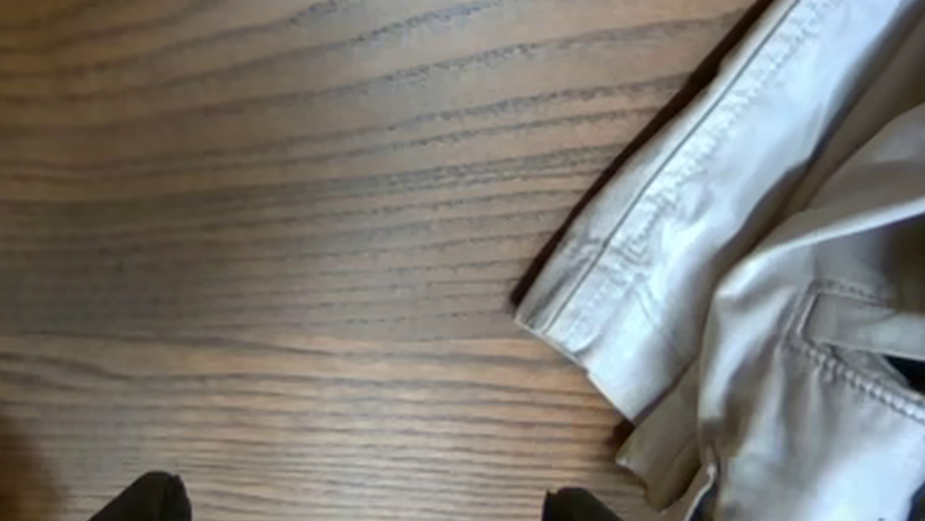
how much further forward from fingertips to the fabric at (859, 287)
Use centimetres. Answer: 11.9 cm.
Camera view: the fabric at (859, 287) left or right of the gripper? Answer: Right.
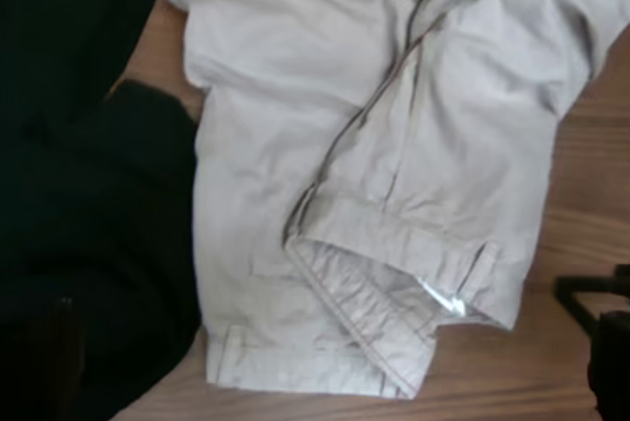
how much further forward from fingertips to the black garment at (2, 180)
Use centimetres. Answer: 27.7 cm.
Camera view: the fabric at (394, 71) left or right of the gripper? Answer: Right.
